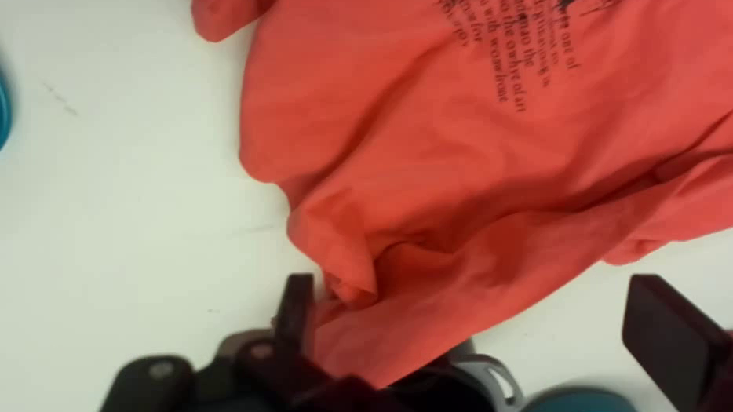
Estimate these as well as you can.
What is the direct line distance between the point at (54, 114) and the point at (122, 395) (m)? A rough figure will do. 0.28 m
Quick one: depth of the point at (453, 360) (m)? A rough figure will do. 0.34 m
Is the separation between the point at (615, 188) and the camera under 0.9 m? Return a boolean. true
Give me the depth of the point at (54, 114). (in m) A rough figure will do. 0.33 m
Give me the range from the camera to the point at (414, 333). (in m) A rough figure will do. 0.32 m
For this image, determine the depth of the point at (571, 185). (in m) A rough figure will do. 0.35 m
